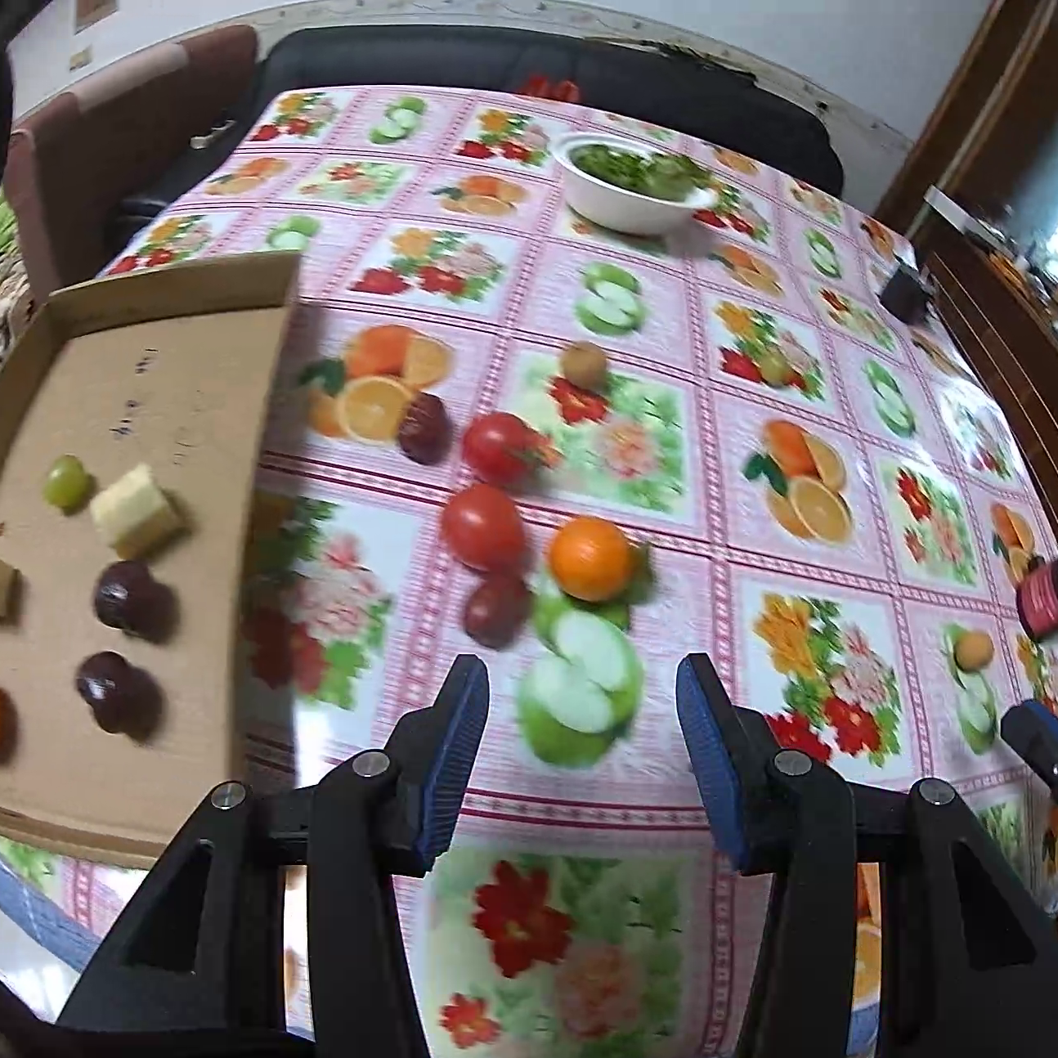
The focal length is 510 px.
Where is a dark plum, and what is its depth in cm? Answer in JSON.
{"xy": [496, 610], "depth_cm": 17.9}
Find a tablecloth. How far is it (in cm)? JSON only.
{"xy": [811, 393], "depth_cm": 32.4}
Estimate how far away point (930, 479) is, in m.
0.315
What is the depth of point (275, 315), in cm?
23.7
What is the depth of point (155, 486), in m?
0.144
